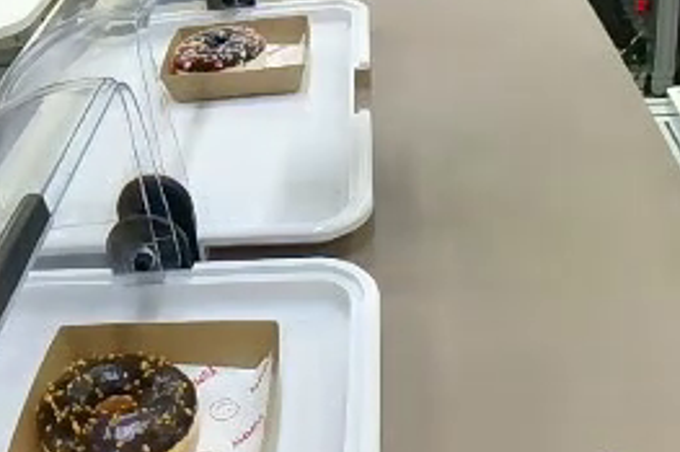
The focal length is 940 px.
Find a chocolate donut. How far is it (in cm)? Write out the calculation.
Location: (115, 417)
Opposite edges: (37, 419), (195, 419)
Size in the image = 195 − 37 = 158 px
Real size ≈ 9.0 cm
Distance = focal length × real size / size in the image = 940 × 9.0 / 158 = 53.5 cm
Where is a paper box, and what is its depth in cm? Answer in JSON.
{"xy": [236, 347], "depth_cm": 57.1}
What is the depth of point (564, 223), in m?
0.666
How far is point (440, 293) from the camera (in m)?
0.619
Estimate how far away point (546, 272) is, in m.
0.625
